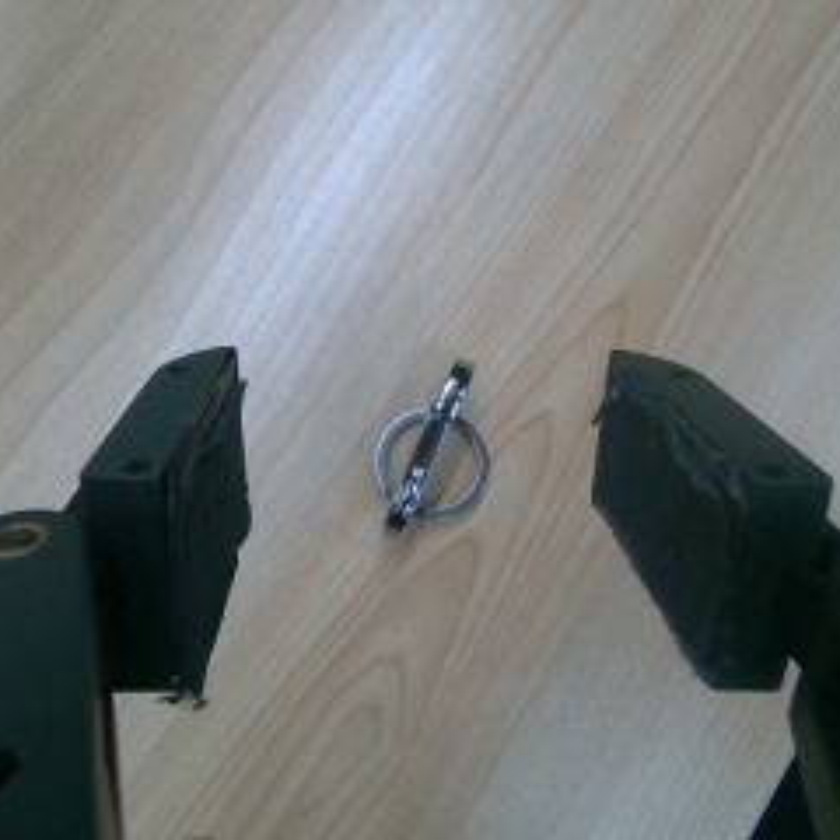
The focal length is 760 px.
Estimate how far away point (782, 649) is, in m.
0.081
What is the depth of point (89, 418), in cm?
21.3
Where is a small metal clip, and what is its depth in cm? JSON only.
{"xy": [442, 418], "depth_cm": 19.2}
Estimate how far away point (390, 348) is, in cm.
21.6
